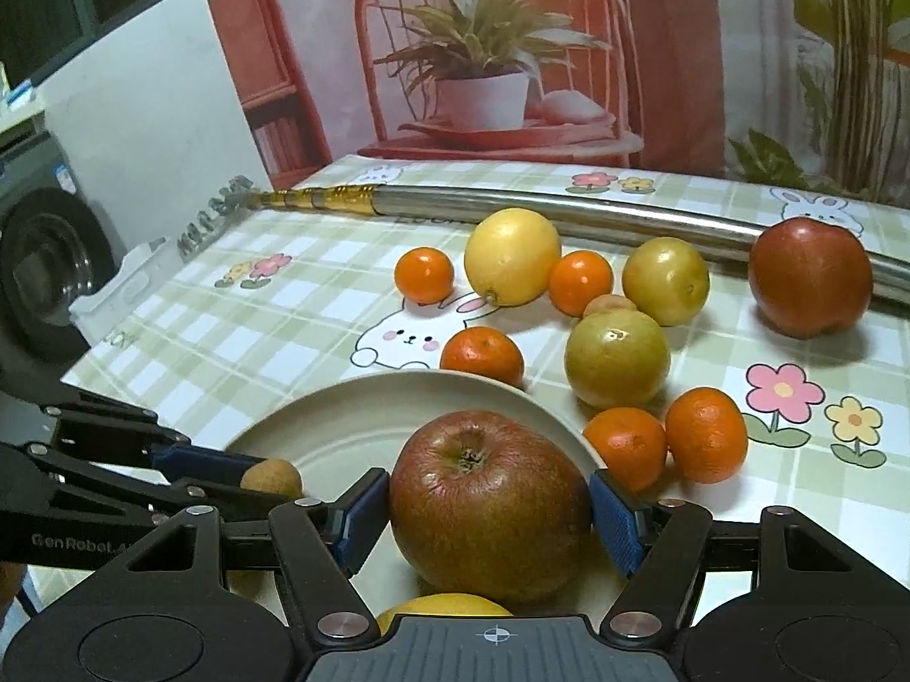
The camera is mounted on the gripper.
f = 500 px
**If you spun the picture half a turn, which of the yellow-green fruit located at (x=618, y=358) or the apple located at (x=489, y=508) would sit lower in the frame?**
the yellow-green fruit

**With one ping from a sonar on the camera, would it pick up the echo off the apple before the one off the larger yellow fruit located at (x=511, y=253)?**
yes

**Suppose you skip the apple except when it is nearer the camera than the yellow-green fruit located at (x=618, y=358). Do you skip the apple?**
no

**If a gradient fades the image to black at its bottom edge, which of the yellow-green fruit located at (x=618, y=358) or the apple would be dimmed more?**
the apple

